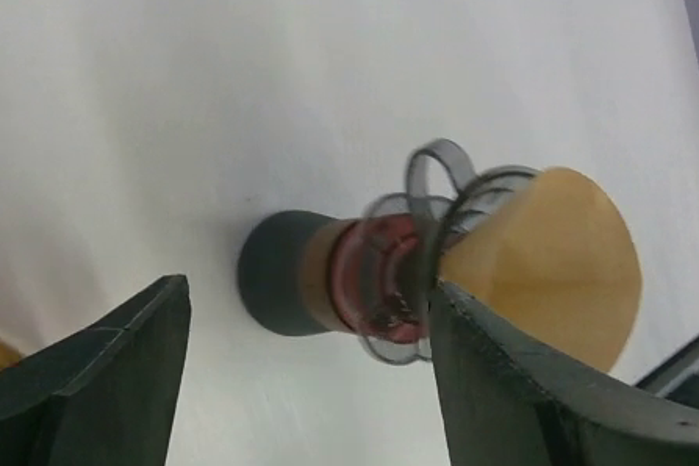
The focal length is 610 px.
gripper pushed 16 cm where it points... still short of the filter? Format: JSON
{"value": false}
Do I correct left or right to get aligned with the dripper? Format: JSON
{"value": "right"}
Quick one: depth of the dripper, in centimeters? Format: JSON
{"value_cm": 26.4}
In the left-right direction, how far is the filter from the fingers, in centimeters? Format: JSON Positive means right.
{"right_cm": 9.8}
